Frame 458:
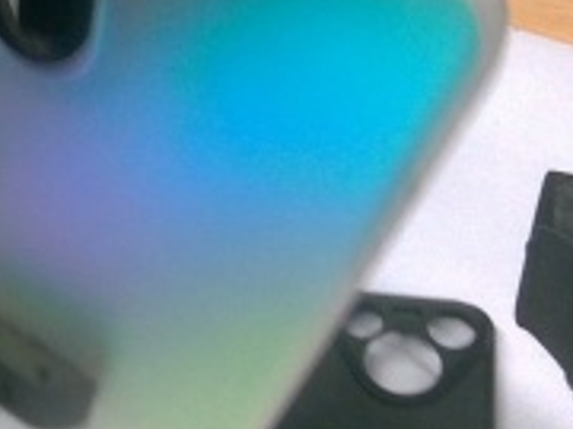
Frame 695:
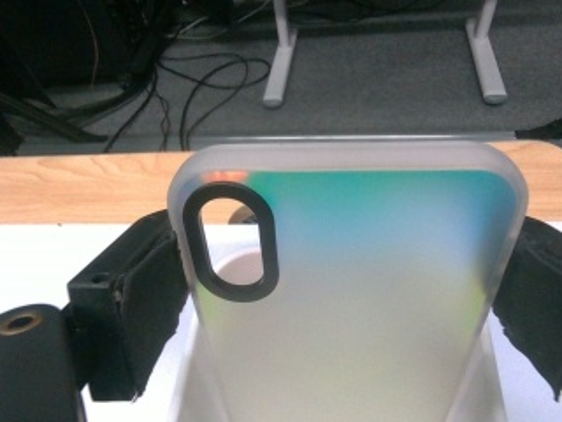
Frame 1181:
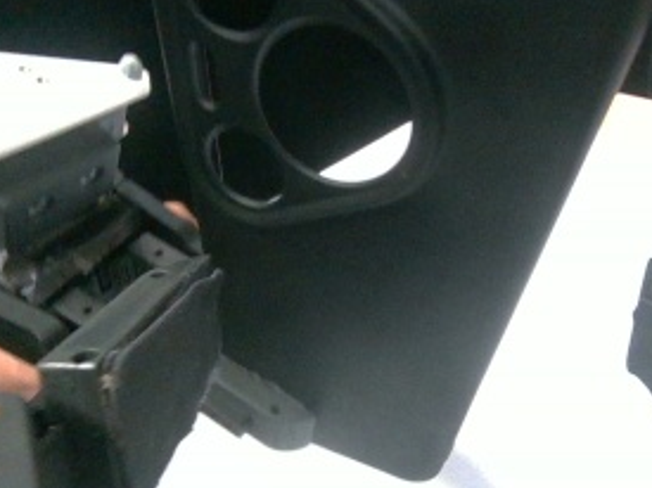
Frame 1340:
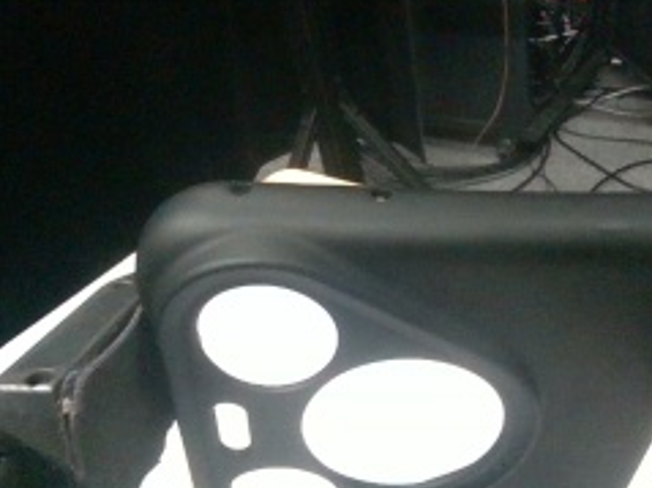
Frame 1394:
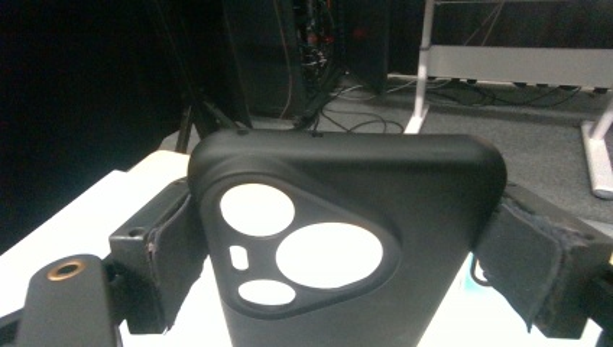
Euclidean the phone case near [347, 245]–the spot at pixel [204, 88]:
156.2 centimetres
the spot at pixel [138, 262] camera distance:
6.6 centimetres
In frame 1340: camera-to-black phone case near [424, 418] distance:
8.1 centimetres
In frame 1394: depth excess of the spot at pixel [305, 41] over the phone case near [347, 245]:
164.3 centimetres
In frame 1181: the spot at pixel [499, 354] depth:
29.9 centimetres
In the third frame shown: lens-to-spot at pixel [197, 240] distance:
20.1 centimetres
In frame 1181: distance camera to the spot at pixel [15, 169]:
16.6 centimetres
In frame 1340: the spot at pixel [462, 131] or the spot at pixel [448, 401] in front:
the spot at pixel [448, 401]
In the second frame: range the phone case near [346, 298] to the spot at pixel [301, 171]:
3.2 centimetres
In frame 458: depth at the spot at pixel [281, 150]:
10.6 centimetres
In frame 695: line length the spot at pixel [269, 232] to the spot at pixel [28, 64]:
160.6 centimetres
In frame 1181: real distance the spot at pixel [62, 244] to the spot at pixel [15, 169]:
3.1 centimetres
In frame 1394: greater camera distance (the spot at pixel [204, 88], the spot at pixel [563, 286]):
the spot at pixel [204, 88]
